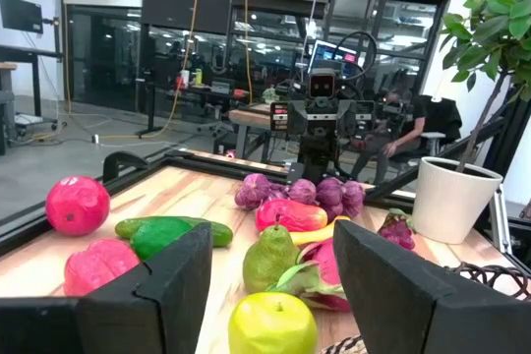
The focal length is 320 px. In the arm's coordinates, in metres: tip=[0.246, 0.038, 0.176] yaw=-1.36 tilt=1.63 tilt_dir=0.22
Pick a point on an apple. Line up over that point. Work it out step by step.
Apple: pixel (270, 323)
Where the gripper would land: below the picture
Offset right in the picture ≈ 0.030 m
Offset up in the picture ≈ 0.106 m
Picture right, in the arm's axes = (cos(yaw), sin(yaw)) = (cos(-1.36), sin(-1.36)) = (0.209, -0.978)
Picture up, in the arm's axes = (-sin(yaw), cos(yaw)) = (0.978, 0.209)
Move = offset right * picture right + offset up * picture up = 0.030 * (0.209, -0.978) + 0.106 * (0.978, 0.209) = (0.110, -0.007) m
New position = tip + move = (0.246, 0.038) + (0.110, -0.007) = (0.356, 0.031) m
Distance to move = sqrt(0.110^2 + (-0.007)^2) = 0.110 m
Lined up to begin with (within 0.02 m)? 0.110 >= 0.02, so no
